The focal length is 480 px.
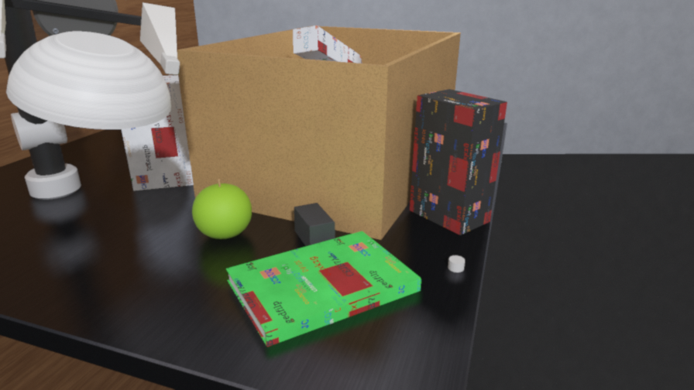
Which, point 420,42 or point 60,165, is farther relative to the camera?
point 420,42

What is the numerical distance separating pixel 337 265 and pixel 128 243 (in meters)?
0.28

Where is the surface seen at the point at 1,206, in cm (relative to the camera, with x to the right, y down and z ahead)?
(-50.8, 1.7, 70.5)

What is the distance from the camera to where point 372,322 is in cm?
47.2

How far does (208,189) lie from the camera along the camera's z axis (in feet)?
1.96

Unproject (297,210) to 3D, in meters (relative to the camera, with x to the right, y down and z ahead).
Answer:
(-0.063, 0.019, 0.615)

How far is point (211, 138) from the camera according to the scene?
26.39 inches

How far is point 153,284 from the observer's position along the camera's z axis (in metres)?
0.53

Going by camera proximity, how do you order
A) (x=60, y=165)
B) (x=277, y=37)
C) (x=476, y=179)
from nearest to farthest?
(x=476, y=179)
(x=60, y=165)
(x=277, y=37)

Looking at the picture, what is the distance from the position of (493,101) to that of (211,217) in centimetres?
37.5

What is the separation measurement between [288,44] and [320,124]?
0.36 meters

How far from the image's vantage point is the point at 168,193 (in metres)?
0.75

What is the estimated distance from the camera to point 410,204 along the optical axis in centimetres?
69.4

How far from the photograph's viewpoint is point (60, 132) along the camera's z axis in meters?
0.71

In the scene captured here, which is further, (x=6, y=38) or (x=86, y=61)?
(x=6, y=38)

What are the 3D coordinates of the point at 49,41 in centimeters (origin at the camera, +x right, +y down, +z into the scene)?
(-19.6, -10.1, 31.5)

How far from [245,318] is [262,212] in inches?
9.10

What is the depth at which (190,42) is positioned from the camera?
1.29m

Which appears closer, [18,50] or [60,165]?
[18,50]

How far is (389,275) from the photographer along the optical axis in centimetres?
51.8

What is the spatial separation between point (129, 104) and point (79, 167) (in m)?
0.63

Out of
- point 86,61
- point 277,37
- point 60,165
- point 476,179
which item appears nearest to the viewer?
point 86,61

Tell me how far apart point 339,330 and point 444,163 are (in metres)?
0.27
